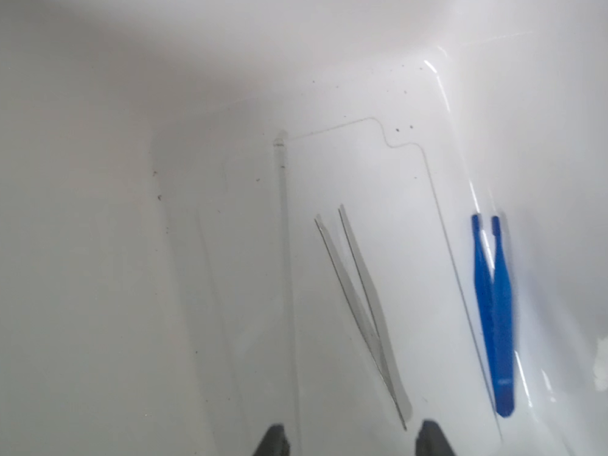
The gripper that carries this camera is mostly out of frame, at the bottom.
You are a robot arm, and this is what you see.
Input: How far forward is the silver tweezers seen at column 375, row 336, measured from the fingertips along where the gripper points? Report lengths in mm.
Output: About 118 mm.
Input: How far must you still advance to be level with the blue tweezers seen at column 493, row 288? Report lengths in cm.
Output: Close to 12.5 cm.
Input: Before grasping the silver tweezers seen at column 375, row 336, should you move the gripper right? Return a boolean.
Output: True
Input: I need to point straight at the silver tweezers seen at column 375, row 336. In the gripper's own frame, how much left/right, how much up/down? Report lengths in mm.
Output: Move the gripper 20 mm to the right and 74 mm down.
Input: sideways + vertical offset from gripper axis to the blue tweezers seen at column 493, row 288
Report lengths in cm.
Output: The in-plane displacement from the gripper axis to the blue tweezers seen at column 493, row 288 amounts to 8.6 cm to the right and 4.9 cm down.
